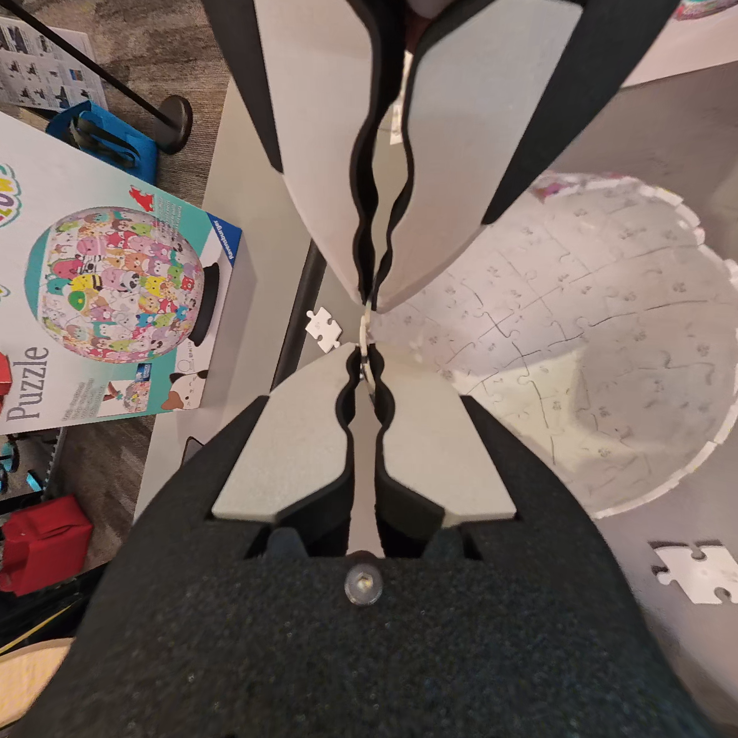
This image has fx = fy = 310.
[request] how far away is the spot at x=647, y=353 from the spot at x=477, y=90
(in m) Leave out the unit.
[reply] 0.121
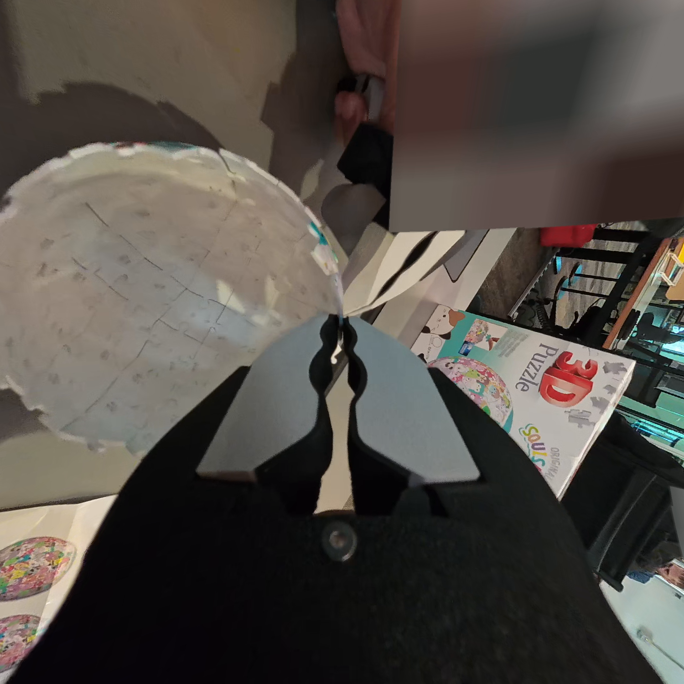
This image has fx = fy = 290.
[request] how far away is the spot at x=297, y=343 from the spot at x=626, y=273
(in m) Leave out the unit.
[reply] 2.619
